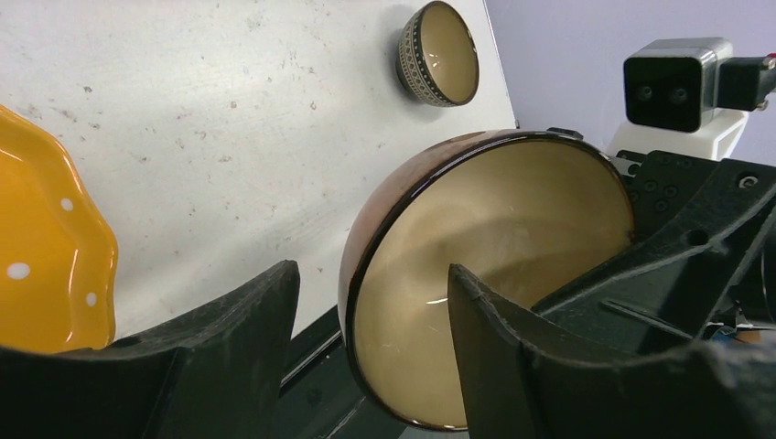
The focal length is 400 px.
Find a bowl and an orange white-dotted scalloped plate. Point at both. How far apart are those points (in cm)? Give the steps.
Bowl: at (505, 203), depth ≈ 18.9 cm
Orange white-dotted scalloped plate: at (58, 240), depth ≈ 19.0 cm
Gap across the image ≈ 21.7 cm
Depth gap = 19.0 - 18.9 = 0.1 cm
Straight-line distance = √(gap across the image² + depth gap²) = √(21.7² + 0.1²) = 21.7 cm
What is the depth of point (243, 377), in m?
0.094
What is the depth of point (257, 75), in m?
0.326
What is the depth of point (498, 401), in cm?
8.0
